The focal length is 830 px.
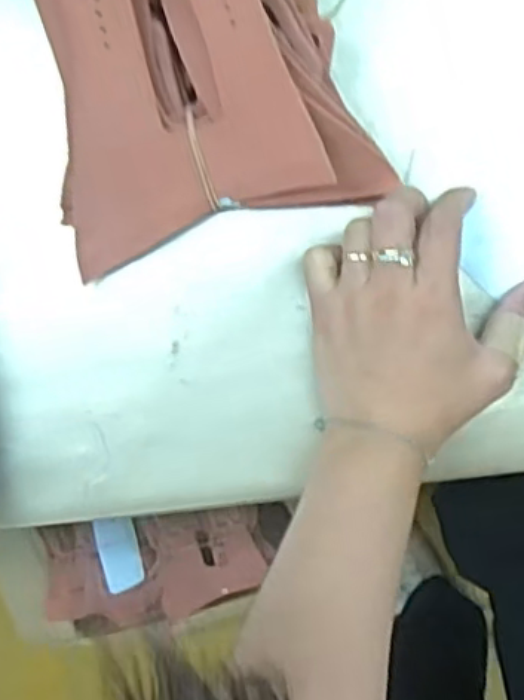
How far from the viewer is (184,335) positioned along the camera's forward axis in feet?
1.494

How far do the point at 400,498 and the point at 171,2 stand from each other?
24.7 cm

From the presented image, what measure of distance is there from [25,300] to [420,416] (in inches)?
8.86

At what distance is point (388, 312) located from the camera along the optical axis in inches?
15.66

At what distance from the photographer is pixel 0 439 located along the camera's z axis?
1.541 feet

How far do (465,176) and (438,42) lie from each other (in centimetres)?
7.0

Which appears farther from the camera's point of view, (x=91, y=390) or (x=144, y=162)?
(x=91, y=390)

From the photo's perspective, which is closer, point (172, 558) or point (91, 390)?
point (91, 390)

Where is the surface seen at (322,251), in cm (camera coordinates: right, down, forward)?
(3.1, -5.0, 42.2)

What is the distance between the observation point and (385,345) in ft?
1.306

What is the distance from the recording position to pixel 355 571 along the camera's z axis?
34.0 centimetres

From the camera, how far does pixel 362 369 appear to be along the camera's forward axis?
407mm

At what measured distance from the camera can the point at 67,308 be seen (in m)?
0.458

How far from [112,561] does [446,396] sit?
0.748 metres

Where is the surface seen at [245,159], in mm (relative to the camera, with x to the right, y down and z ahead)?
(-8, -94, 408)

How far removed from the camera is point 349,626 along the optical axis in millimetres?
321

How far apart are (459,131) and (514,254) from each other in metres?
0.070

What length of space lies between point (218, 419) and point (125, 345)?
6.6 centimetres

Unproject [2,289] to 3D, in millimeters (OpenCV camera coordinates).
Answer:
(-147, -35, 468)

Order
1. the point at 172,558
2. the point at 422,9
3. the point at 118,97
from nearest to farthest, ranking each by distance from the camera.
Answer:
the point at 118,97 → the point at 422,9 → the point at 172,558

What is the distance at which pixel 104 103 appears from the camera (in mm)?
386

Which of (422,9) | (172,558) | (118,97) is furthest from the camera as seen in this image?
(172,558)

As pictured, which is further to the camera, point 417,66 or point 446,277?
point 417,66
